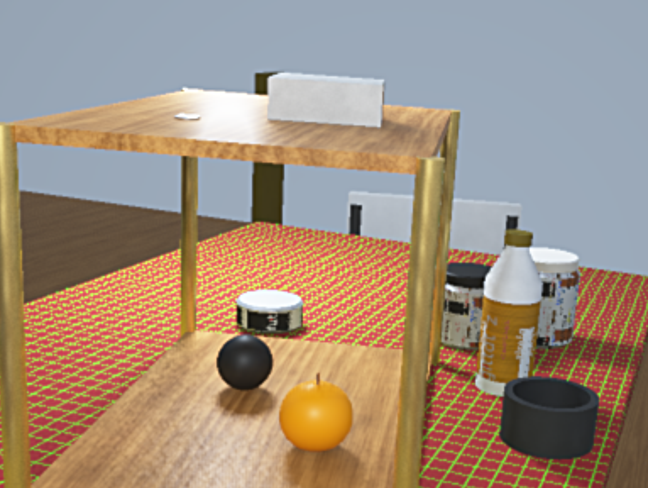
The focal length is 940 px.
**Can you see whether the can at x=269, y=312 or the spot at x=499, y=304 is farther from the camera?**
can at x=269, y=312

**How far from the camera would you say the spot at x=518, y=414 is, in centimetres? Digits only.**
86.8

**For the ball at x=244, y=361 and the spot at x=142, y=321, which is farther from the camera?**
spot at x=142, y=321

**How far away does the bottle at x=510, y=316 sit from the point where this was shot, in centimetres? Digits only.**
99.0

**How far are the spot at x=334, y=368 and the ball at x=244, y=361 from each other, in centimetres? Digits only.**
13.8

